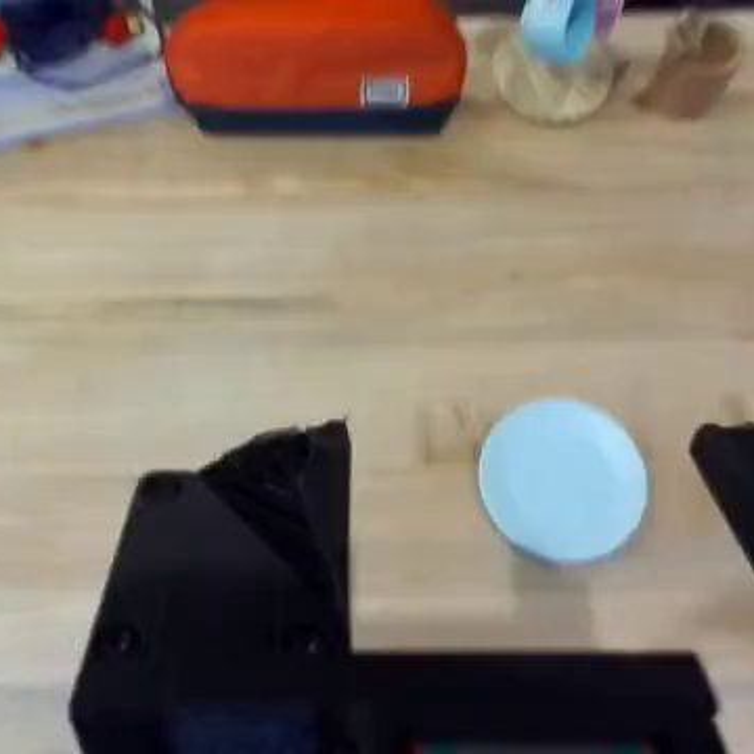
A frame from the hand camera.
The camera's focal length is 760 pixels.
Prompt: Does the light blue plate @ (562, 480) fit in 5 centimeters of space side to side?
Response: no

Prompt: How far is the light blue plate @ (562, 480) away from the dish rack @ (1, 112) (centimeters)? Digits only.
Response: 52.9

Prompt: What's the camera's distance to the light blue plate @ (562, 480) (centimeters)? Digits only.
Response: 52.7

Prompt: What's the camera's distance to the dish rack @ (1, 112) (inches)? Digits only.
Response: 24.6

